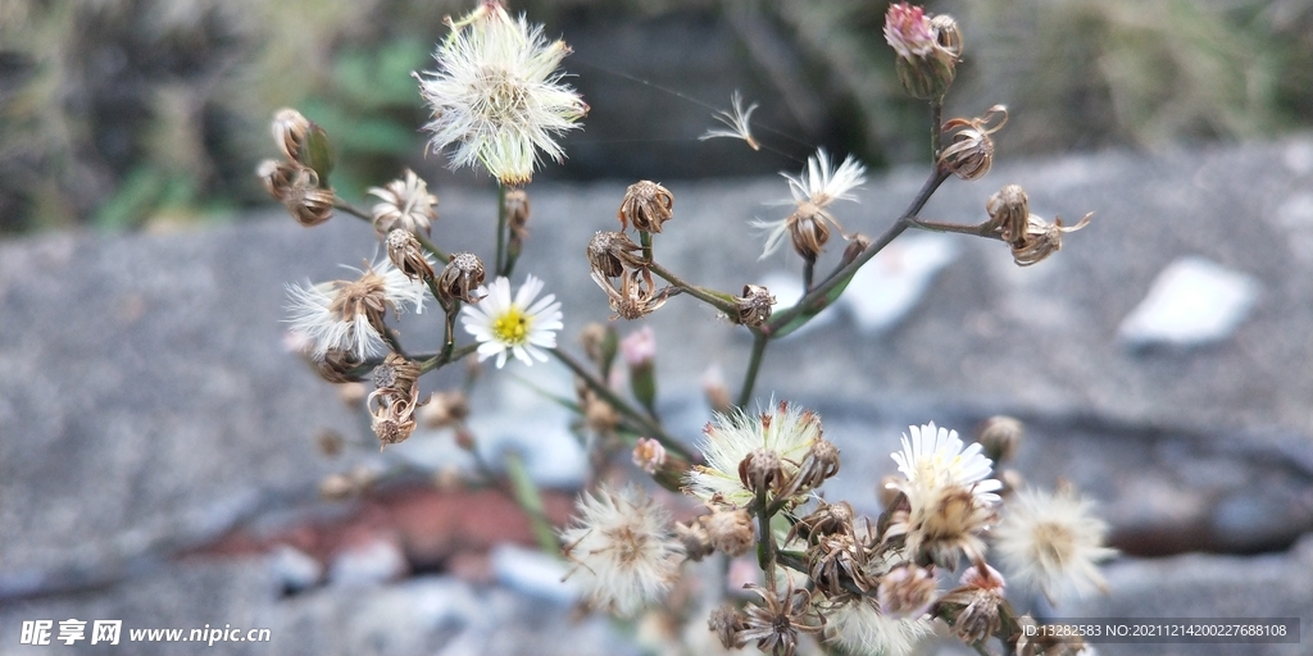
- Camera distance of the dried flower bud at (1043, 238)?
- ~115 mm
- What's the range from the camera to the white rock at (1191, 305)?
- ~213 mm
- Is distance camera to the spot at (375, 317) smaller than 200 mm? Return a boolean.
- True
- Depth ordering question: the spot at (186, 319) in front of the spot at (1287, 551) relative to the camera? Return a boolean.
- False
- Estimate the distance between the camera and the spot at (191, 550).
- ~196 mm
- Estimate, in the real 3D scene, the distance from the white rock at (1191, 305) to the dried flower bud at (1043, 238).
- ~113 mm
